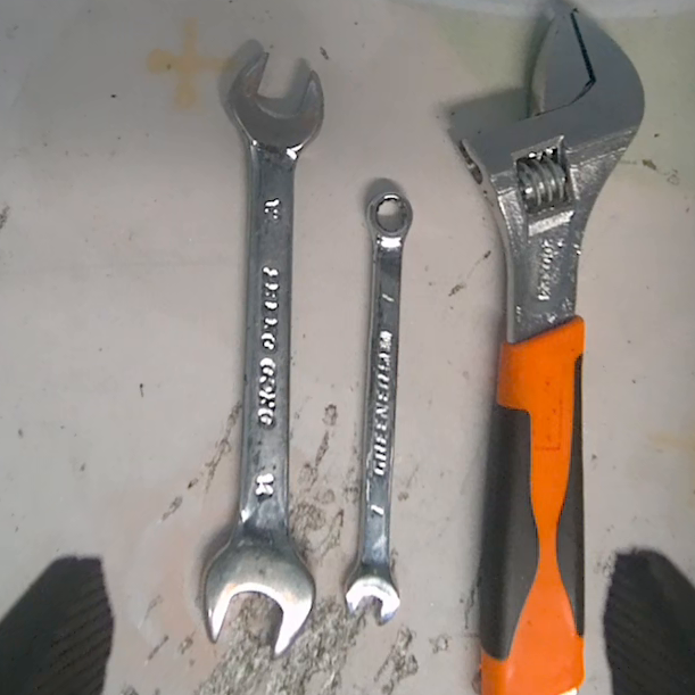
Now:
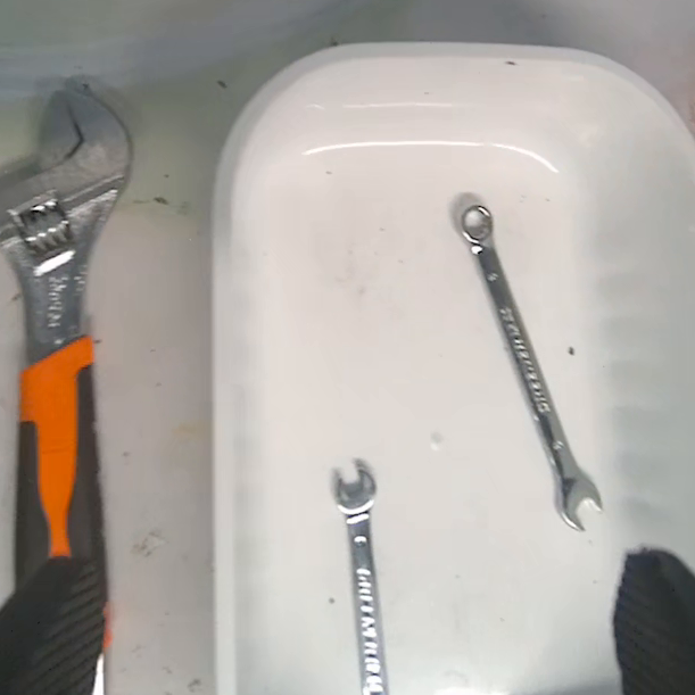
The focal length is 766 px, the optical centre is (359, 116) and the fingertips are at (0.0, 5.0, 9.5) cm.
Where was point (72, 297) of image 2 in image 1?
[567, 268]
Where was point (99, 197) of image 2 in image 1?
[607, 153]
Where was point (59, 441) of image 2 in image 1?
[553, 438]
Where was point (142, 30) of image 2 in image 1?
out of view
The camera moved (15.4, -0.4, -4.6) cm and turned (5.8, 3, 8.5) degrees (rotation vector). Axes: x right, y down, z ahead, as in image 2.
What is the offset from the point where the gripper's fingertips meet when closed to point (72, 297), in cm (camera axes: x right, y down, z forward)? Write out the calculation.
Same point in image 1: (567, 268)
Lens distortion: small
Without the rotation = (567, 268) rotated by (-5.8, -3, -8.5) degrees = (555, 317)
Disparity in x = 555 - 72 = 483 px
Pixels from centre = 555 - 359 = 196 px
Depth = (focal length · move right - pixels from centre · move ahead) / disparity = (766 · 15.4 - 196 · (-4.6)) / 483 = (11796.4 - (-901.6)) / 483 = 12698 / 483 = 26.3 cm
Right of the camera ≈ -9.8 cm
Down from the camera ≈ 5.8 cm
From the fingertips = (right, down, depth) - fingertips = (-9.8, 5.8, 26.3) - (0.0, 5.0, 9.5) = (-9.8, 0.8, 16.8) cm
Would the fingertips close on that exact spot? no
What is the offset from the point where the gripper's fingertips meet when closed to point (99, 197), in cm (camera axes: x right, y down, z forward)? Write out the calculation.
Same point in image 1: (607, 153)
Lens distortion: small
Without the rotation = (607, 153) rotated by (-5.8, -3, -8.5) degrees = (574, 196)
Disparity in x = 574 - 99 = 475 px
Pixels from centre = 574 - 359 = 215 px
Depth = (focal length · move right - pixels from centre · move ahead) / disparity = (766 · 15.4 - 215 · (-4.6)) / 475 = (11796.4 - (-989)) / 475 = 12785.4 / 475 = 26.9 cm
Right of the camera ≈ -9.1 cm
Down from the camera ≈ 2.6 cm
From the fingertips = (right, down, depth) - fingertips = (-9.1, 2.6, 26.9) - (0.0, 5.0, 9.5) = (-9.1, -2.4, 17.4) cm
Would the fingertips close on that exact spot? no
